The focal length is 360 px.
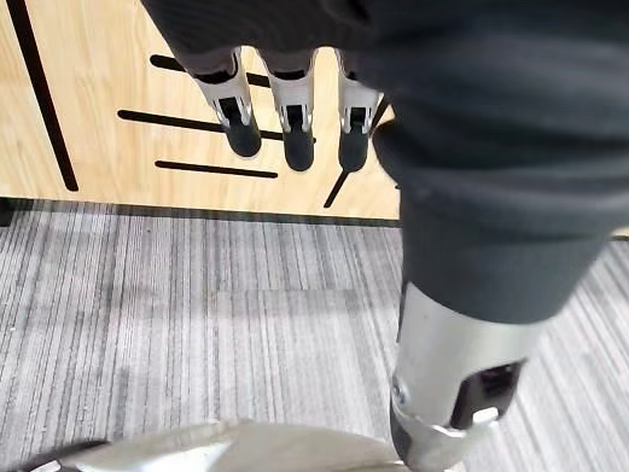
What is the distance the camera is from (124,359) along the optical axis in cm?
57.7

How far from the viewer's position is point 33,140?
0.53 metres

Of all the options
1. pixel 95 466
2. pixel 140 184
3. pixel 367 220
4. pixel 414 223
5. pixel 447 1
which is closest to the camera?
pixel 447 1

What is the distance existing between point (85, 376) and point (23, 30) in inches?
17.42

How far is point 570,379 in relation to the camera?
74.7 centimetres

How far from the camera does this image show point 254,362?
2.067 feet

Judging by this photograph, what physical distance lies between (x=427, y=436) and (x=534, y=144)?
0.255 ft

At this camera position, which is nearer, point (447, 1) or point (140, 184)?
point (447, 1)

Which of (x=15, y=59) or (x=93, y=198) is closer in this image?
(x=15, y=59)

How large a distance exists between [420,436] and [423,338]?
0.03 m

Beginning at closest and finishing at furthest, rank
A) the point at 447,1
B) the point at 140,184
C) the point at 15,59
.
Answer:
the point at 447,1 → the point at 15,59 → the point at 140,184

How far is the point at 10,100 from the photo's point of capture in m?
0.47

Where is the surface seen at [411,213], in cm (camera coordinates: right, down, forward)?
(1.9, -0.5, 7.2)

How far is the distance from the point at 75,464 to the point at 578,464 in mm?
829

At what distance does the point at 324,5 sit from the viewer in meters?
0.06

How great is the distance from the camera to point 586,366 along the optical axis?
779 millimetres

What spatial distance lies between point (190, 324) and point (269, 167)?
30.4 cm

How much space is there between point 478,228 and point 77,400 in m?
0.63

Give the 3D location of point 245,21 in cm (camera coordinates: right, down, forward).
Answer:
(-1.3, -4.2, 7.4)

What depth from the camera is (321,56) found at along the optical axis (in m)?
0.47

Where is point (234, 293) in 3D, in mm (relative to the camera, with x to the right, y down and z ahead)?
(-150, 110, 697)

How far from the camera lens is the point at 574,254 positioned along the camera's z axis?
62 mm

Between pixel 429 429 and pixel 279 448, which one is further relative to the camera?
pixel 279 448
